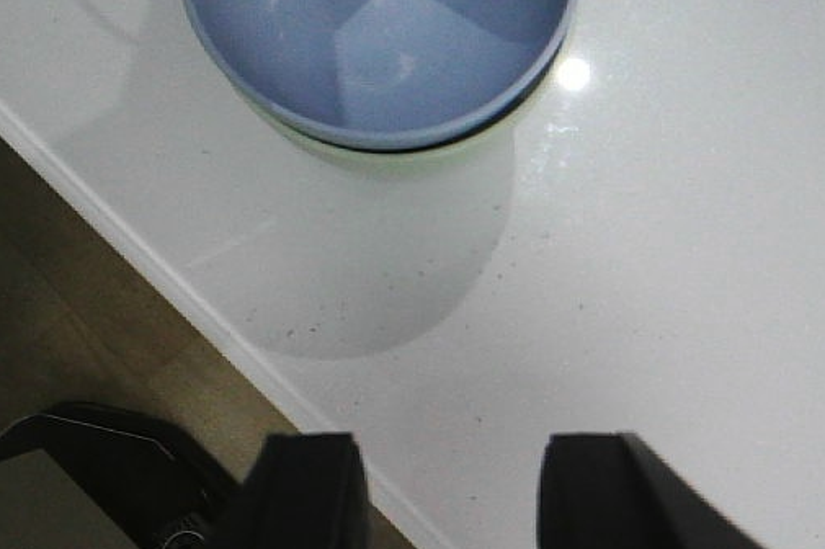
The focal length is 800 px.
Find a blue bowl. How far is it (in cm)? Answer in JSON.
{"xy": [379, 26], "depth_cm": 34.2}
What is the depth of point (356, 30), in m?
0.34
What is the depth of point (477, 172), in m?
0.34
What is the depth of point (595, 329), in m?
0.32
